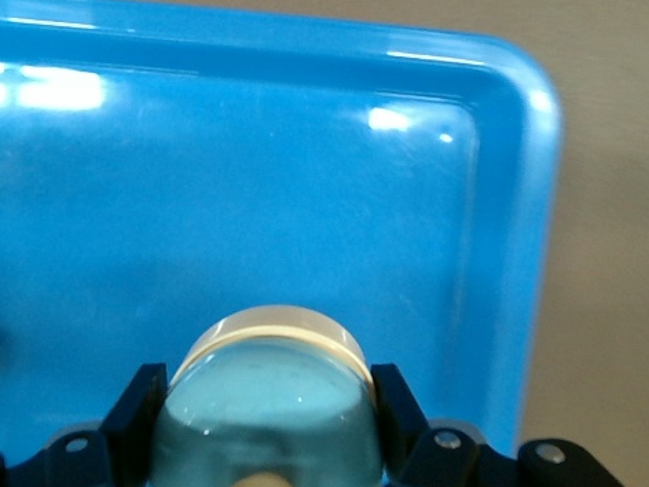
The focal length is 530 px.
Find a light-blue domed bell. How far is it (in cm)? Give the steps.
Pixel: (270, 423)
Opposite edges: (161, 412), (377, 412)
Apparent size = 377 - 161 = 216 px
Actual size: about 5.2 cm
Depth = focal length * actual size / apparent size = 530 * 5.2 / 216 = 12.8 cm
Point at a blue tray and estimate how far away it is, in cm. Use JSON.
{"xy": [275, 134], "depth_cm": 23.6}
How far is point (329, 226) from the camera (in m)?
0.241
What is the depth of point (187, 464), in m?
0.119
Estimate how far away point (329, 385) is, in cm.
12.5
